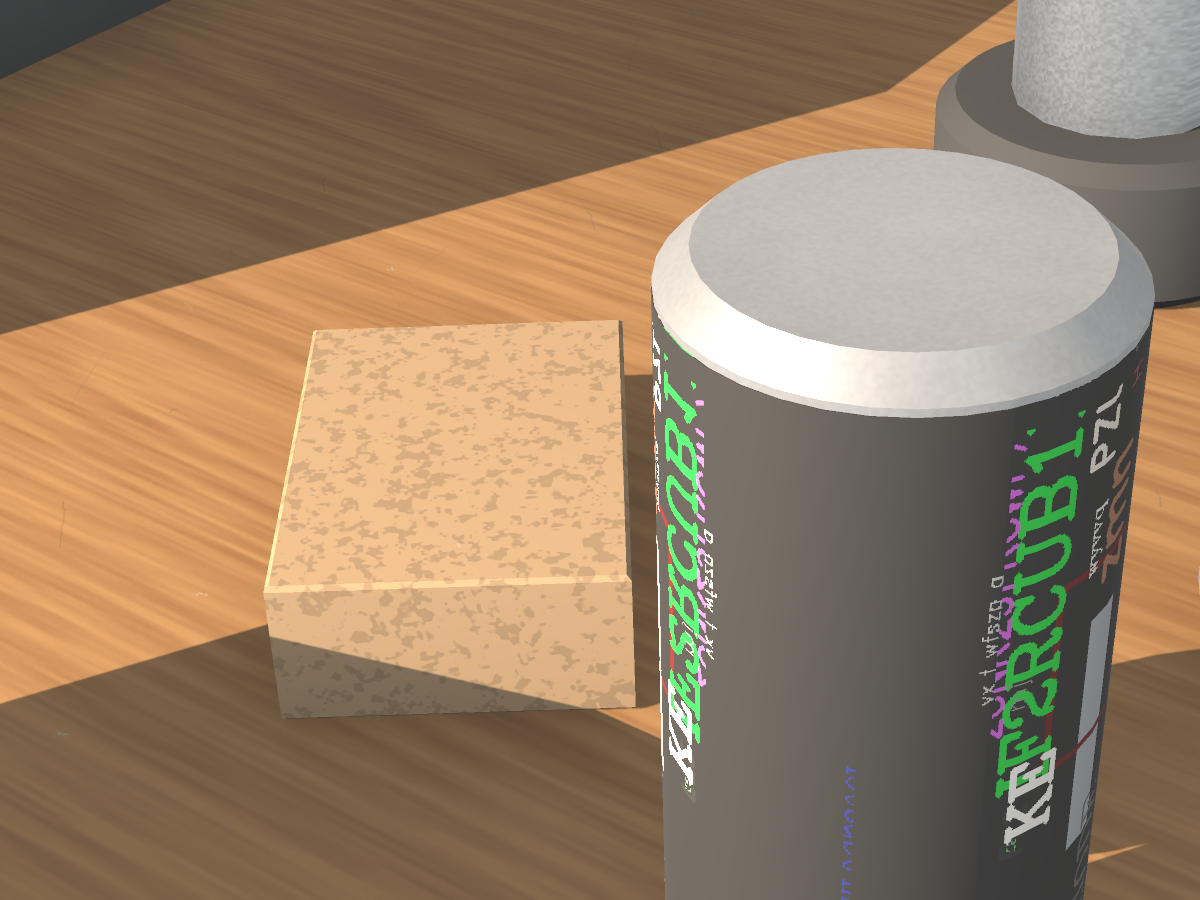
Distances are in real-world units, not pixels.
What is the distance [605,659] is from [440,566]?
32mm

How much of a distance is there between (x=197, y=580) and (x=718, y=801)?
0.18 meters

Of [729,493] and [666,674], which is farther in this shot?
[666,674]

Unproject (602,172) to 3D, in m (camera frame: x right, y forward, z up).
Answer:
(0.001, 0.549, 0.068)

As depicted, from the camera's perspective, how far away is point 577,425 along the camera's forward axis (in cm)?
40.2

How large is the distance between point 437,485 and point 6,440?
0.12 meters

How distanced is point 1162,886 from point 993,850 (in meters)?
0.10

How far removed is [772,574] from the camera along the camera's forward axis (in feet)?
0.76

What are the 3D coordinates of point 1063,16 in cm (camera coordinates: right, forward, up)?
(9.8, 46.9, 9.1)

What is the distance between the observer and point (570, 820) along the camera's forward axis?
0.36m

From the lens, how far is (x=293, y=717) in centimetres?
37.9

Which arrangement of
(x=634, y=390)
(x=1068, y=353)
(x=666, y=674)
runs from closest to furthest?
(x=1068, y=353), (x=666, y=674), (x=634, y=390)

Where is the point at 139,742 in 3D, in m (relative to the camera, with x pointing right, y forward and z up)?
(-0.078, 0.377, -0.049)

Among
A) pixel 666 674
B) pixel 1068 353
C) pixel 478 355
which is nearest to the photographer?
pixel 1068 353

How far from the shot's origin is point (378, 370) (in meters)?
0.42

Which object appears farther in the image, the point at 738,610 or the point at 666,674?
the point at 666,674

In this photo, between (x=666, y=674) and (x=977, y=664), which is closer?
(x=977, y=664)

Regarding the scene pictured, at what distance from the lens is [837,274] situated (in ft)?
0.75

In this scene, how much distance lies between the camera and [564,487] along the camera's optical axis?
0.39 meters

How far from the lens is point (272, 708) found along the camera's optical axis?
0.38 m

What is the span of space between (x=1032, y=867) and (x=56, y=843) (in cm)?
17.1

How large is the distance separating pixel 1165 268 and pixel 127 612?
228 mm

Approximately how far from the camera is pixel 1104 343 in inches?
8.74
